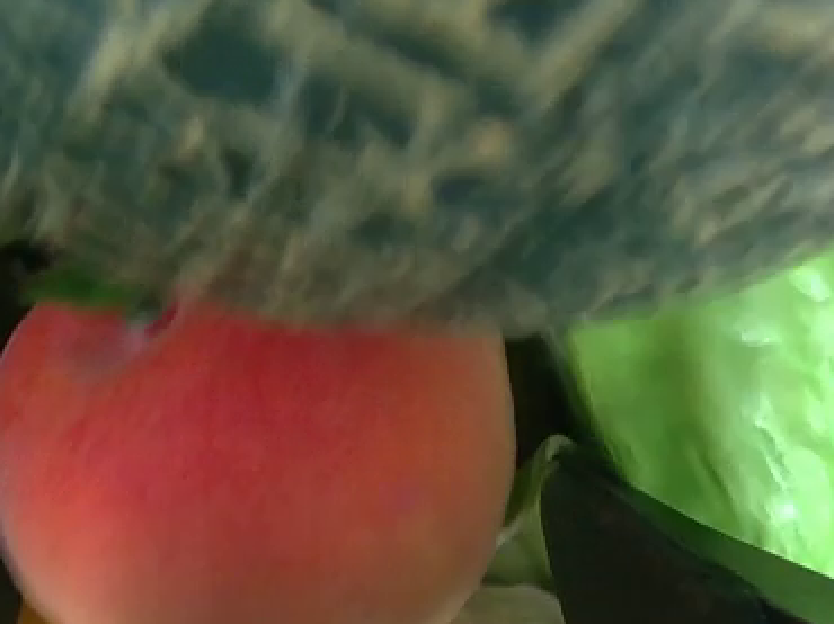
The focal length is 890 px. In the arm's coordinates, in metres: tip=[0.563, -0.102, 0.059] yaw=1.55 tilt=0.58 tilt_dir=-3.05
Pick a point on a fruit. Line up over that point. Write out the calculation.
Fruit: pixel (246, 507)
Going straight down, the gripper lands at: (287, 480)
Offset right in the picture ≈ 0.000 m
Offset up in the picture ≈ 0.019 m (measured in the arm's xy plane; from this camera angle, the point appears below the landing spot)
Picture right, in the arm's axes = (cos(yaw), sin(yaw)) = (cos(1.55), sin(1.55)) = (0.021, 1.000)
Picture up, in the arm's axes = (-sin(yaw), cos(yaw)) = (-1.000, 0.021)
Move = offset right × picture right + offset up × picture up = 0.000 × (0.021, 1.000) + 0.019 × (-1.000, 0.021) = (-0.019, 0.000) m
New position = tip + move = (0.563, -0.102) + (-0.019, 0.000) = (0.544, -0.102) m
Distance to move = √((-0.019)² + 0.000²) = 0.019 m
Lined up before moving (within 0.02 m)? 0.019 < 0.02, so yes
